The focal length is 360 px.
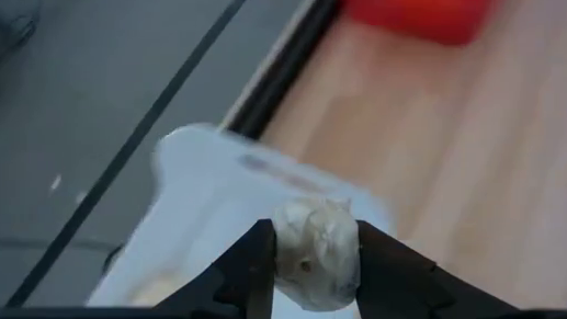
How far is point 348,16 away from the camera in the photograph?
0.319m

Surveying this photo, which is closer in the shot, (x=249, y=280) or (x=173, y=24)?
(x=249, y=280)

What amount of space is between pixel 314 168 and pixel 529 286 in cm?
14.9

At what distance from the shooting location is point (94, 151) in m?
1.606

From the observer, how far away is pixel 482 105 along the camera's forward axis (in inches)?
9.74

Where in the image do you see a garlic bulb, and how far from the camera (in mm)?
(314, 250), 92 mm

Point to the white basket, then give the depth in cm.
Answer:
(206, 195), 24.7 cm

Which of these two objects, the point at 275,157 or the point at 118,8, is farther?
the point at 118,8

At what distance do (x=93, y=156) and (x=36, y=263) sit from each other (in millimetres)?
495

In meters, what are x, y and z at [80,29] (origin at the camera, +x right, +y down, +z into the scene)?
(-1.184, -0.760, 2.103)

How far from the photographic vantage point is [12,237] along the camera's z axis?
1513mm

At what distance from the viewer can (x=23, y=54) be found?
2162 millimetres

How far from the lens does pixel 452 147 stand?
240 mm

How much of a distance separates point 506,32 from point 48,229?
1715 millimetres

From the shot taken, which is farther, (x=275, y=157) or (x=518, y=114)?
(x=518, y=114)

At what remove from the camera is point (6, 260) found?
4.808 feet

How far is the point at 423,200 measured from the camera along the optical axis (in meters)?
0.229

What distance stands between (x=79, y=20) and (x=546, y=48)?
8.129 ft

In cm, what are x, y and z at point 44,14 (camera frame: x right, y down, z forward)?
(-153.1, -92.5, 231.1)
